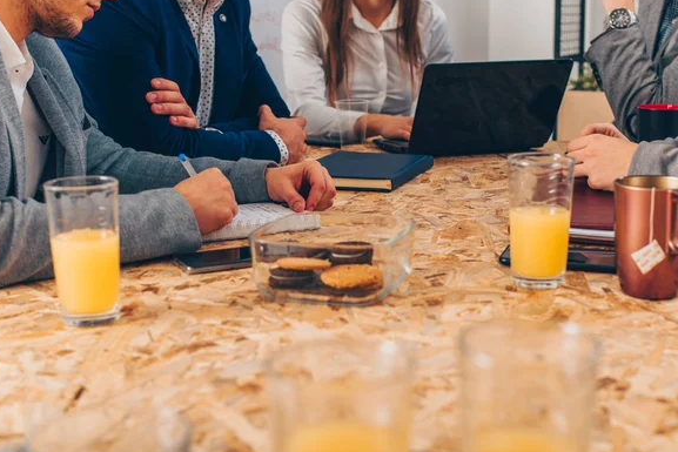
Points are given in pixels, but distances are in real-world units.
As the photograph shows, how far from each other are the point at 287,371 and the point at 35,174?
3.91 feet

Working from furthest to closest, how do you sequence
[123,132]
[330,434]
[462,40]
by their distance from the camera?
[462,40] > [123,132] > [330,434]

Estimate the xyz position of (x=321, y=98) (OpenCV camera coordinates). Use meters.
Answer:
(-0.06, -0.43, 2.77)

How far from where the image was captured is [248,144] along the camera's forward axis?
2.07 metres

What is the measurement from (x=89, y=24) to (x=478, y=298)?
1327mm

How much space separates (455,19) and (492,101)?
3.07m

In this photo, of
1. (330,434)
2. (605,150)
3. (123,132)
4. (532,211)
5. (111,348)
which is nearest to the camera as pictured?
(330,434)

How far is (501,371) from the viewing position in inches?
20.3

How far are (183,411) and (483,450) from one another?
31 centimetres

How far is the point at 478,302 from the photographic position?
1.03 m

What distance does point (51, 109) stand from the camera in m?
1.52

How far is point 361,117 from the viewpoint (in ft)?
7.65

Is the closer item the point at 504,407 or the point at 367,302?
the point at 504,407

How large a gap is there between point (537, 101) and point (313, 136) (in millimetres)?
681

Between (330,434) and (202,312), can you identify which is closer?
(330,434)

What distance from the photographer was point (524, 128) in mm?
2136

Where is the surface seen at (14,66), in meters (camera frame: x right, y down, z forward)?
(-0.57, -0.28, 1.46)

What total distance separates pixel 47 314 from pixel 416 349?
1.52ft

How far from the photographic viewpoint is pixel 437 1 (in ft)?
15.8

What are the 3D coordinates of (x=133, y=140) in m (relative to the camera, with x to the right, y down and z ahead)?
(-0.50, -0.21, 2.03)

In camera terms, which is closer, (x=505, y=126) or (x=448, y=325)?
(x=448, y=325)

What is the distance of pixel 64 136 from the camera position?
1538 mm

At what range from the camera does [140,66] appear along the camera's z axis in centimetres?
197
